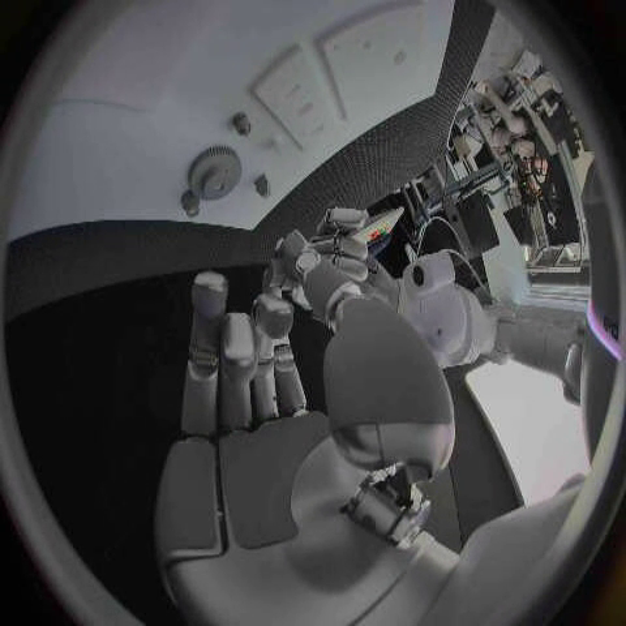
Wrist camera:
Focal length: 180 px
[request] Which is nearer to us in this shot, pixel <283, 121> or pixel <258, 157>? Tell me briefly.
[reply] pixel <283, 121>
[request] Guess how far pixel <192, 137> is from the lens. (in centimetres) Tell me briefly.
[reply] Estimated at 10.6 cm.
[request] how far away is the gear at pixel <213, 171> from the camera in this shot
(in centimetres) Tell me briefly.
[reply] It's about 14.1 cm away.
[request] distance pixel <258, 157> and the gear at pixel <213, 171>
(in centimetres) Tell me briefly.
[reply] approx 6.2 cm
